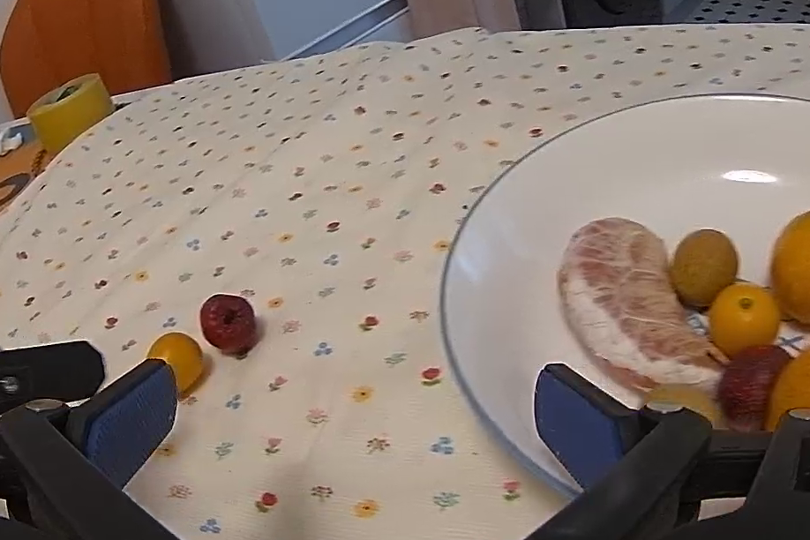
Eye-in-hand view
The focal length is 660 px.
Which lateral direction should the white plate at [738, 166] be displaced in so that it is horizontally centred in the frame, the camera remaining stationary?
left
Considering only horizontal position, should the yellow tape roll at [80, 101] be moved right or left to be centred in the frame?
right
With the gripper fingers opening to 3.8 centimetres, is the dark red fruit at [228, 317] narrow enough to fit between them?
yes
